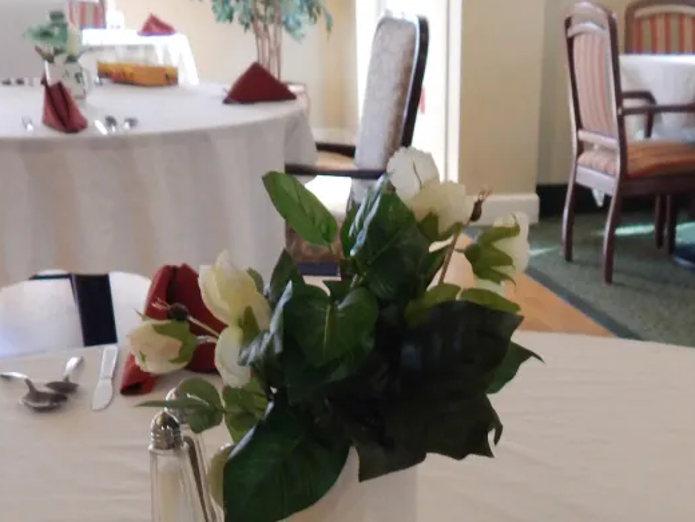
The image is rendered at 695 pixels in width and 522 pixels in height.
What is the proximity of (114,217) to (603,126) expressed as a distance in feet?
6.75

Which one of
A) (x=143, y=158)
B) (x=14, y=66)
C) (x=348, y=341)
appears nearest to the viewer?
(x=348, y=341)

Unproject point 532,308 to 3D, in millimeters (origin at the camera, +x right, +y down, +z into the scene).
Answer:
(641, 165, 3170)

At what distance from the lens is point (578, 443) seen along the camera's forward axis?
0.79m

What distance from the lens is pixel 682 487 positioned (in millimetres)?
718

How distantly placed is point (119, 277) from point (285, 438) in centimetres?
303

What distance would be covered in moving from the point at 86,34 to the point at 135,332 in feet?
13.3

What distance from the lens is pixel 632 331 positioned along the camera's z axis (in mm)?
2931

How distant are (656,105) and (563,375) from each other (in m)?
2.82

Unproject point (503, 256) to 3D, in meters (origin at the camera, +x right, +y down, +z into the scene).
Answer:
(0.09, 0.00, 0.52)

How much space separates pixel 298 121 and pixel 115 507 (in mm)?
1724

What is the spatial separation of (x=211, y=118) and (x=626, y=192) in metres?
1.74

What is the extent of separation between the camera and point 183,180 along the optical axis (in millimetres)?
1985

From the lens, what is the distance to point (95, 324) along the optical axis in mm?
2361

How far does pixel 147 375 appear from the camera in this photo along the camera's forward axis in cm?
86

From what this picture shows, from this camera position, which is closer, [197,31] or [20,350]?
[20,350]

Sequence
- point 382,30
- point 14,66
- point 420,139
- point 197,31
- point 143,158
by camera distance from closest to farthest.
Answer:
point 143,158 → point 382,30 → point 14,66 → point 420,139 → point 197,31

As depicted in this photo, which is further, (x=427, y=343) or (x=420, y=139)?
(x=420, y=139)

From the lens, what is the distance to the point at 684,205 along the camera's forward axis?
443cm

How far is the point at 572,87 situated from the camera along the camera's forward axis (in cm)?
350

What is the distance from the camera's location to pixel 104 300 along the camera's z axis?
236cm

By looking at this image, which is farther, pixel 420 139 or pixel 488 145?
pixel 420 139

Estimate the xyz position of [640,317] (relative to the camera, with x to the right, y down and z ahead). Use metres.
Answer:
(0.97, 0.19, 3.05)
